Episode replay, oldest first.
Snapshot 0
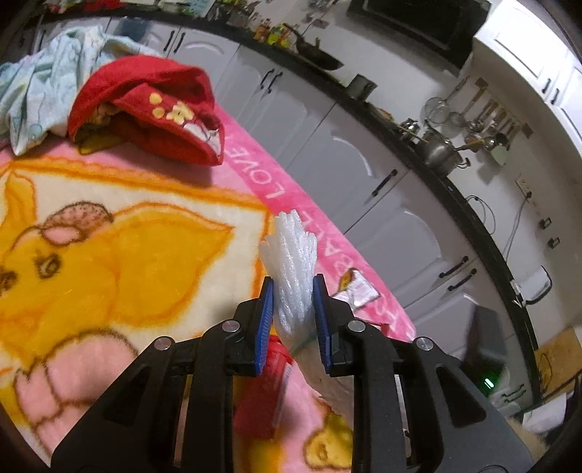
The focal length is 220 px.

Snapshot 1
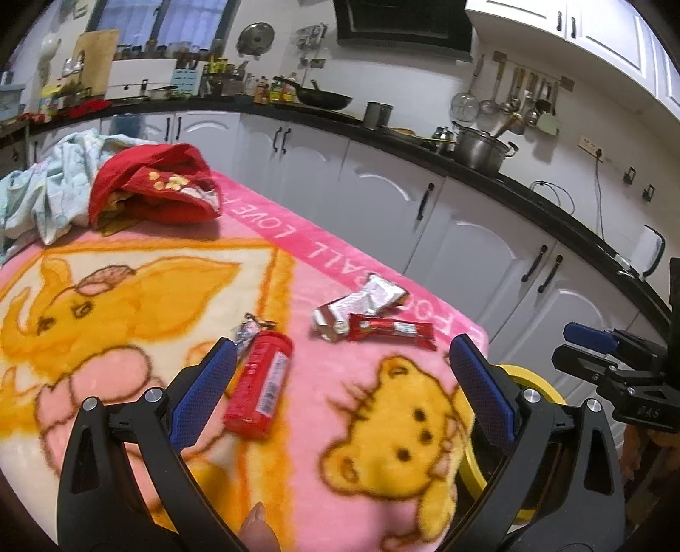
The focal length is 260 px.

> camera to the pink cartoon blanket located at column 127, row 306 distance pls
200 mm
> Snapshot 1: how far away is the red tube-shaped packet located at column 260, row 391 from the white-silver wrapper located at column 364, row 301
155 mm
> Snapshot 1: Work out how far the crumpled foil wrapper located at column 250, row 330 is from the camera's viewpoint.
219 mm
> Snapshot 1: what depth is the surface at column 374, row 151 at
844 mm
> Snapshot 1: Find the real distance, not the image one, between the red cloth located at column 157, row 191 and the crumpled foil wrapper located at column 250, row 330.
231 mm
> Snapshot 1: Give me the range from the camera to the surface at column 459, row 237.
740 mm
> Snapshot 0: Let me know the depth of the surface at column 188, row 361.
61 mm
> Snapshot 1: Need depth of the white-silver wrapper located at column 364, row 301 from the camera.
284 mm
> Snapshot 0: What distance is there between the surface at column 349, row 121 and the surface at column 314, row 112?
169 mm
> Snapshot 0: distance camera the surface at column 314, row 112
847 mm
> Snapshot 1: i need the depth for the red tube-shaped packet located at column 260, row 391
162 mm
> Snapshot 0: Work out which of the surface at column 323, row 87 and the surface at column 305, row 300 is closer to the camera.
the surface at column 305, row 300
